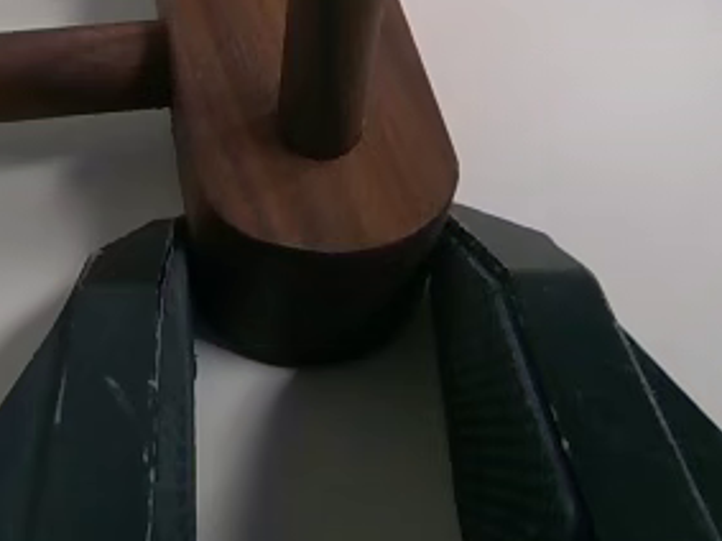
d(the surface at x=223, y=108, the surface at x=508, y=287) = 3 cm
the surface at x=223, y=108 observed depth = 9 cm
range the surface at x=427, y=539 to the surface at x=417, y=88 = 4 cm
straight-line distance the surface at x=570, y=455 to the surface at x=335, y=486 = 3 cm
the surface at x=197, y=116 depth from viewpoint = 9 cm
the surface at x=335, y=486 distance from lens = 9 cm
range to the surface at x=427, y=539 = 9 cm
